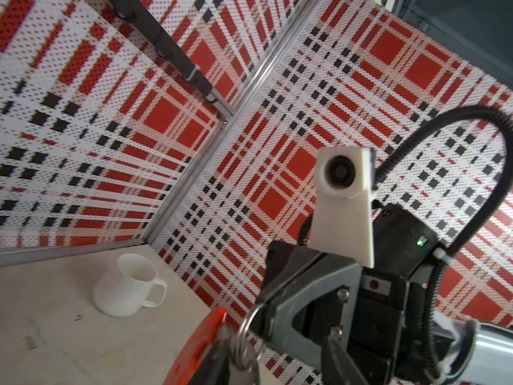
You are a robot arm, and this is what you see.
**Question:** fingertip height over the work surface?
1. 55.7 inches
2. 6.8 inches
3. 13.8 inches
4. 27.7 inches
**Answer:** 3.

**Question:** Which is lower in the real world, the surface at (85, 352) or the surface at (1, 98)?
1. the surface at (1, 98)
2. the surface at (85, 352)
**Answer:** 2.

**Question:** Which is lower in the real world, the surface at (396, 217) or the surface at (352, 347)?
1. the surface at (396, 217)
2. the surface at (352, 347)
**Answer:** 2.

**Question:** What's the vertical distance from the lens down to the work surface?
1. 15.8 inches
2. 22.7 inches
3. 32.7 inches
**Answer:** 1.

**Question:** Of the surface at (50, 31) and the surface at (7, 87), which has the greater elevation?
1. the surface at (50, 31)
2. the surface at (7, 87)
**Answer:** 1.

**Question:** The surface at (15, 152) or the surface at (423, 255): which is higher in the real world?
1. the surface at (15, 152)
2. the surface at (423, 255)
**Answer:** 2.

